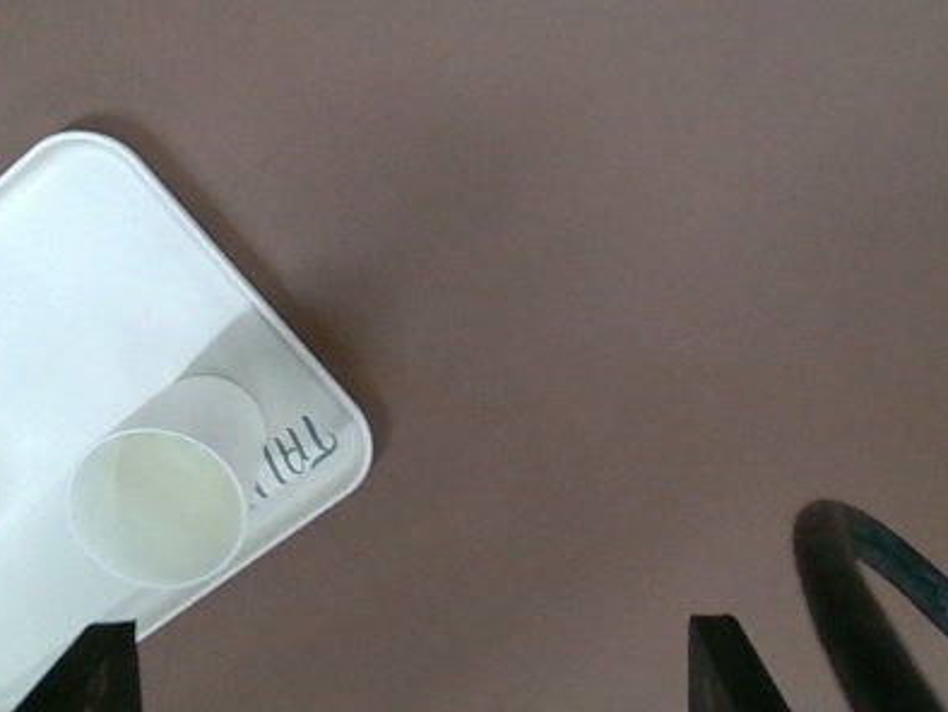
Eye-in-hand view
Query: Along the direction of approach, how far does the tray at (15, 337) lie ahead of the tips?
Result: Approximately 11.5 in.
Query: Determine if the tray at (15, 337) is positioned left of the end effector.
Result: Yes.
